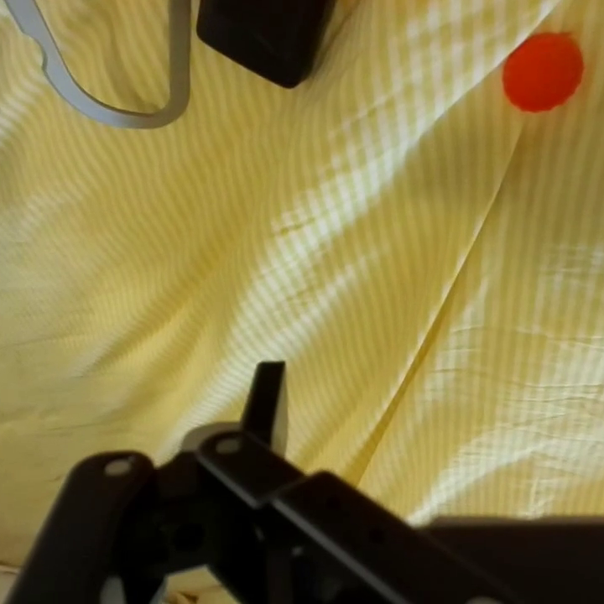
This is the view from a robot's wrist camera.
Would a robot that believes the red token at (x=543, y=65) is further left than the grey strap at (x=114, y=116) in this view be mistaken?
yes
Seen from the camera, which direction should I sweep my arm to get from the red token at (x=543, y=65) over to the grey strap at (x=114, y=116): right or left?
left
